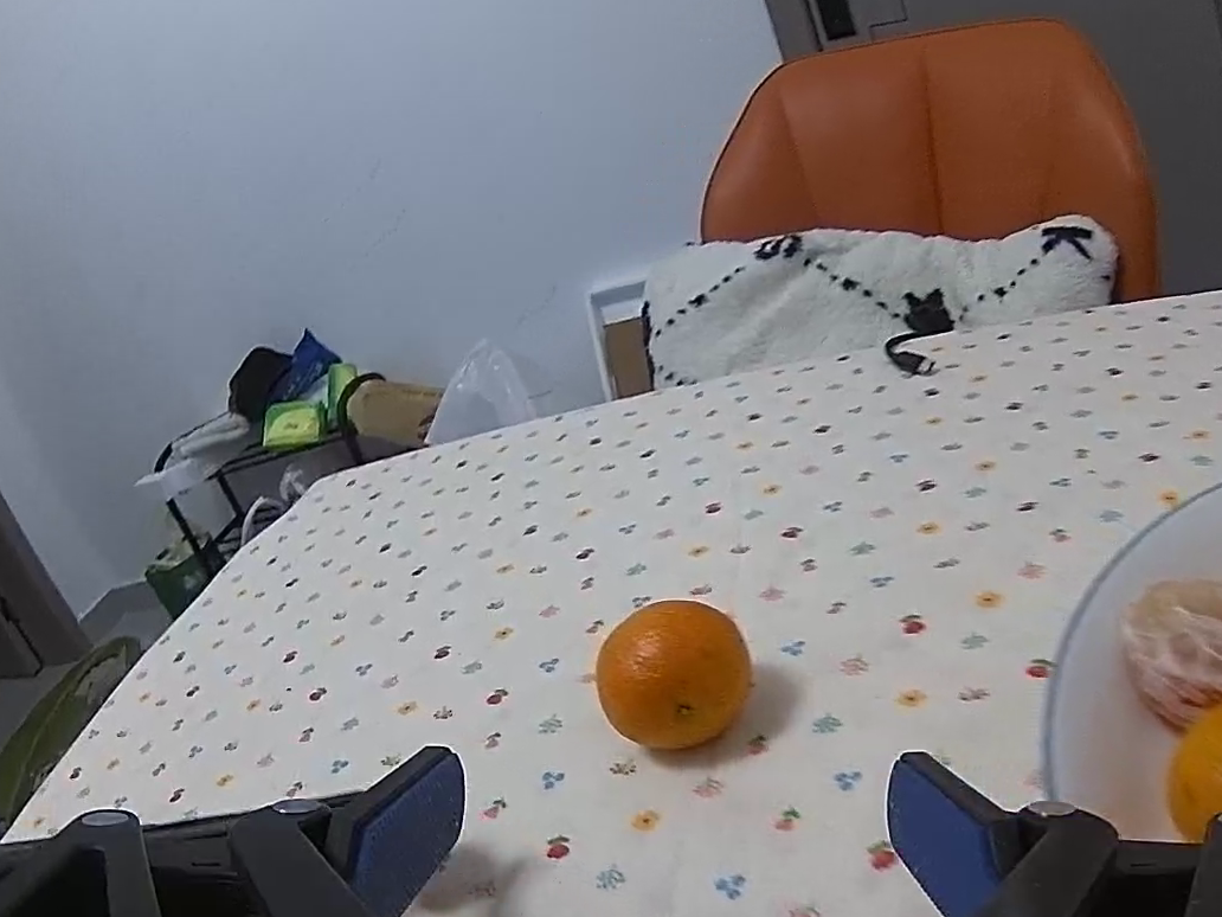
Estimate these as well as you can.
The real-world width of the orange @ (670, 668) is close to 4.3 cm.
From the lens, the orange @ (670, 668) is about 23.6 cm away.
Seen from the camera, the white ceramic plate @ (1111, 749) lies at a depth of 16.9 cm.
